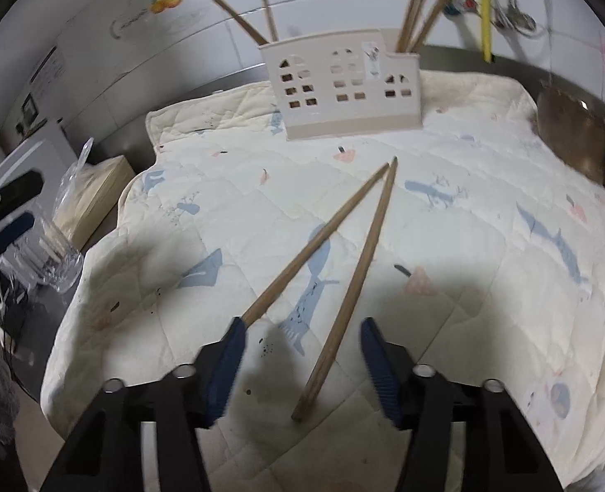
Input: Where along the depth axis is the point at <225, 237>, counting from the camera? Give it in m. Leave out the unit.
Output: 0.221
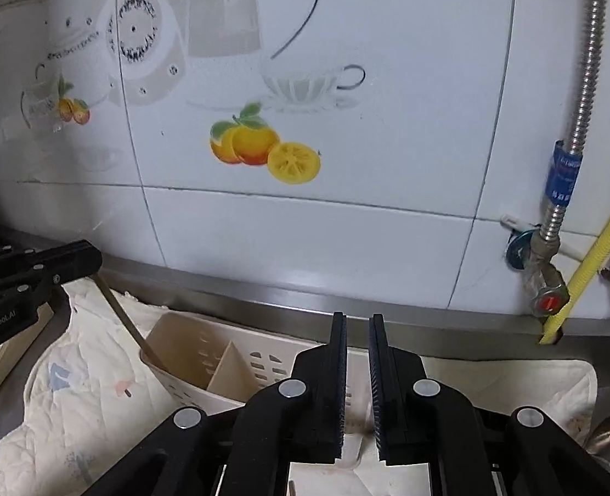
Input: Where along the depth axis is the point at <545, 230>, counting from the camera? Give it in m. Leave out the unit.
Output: 0.210
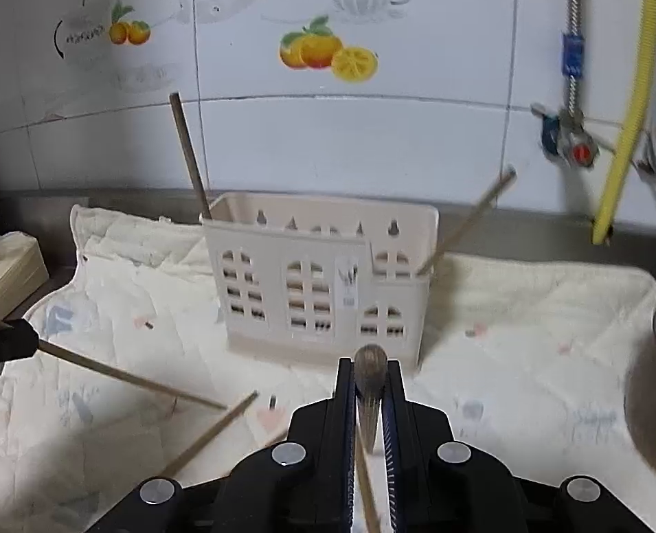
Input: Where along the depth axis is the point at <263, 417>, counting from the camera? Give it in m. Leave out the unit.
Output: 0.340
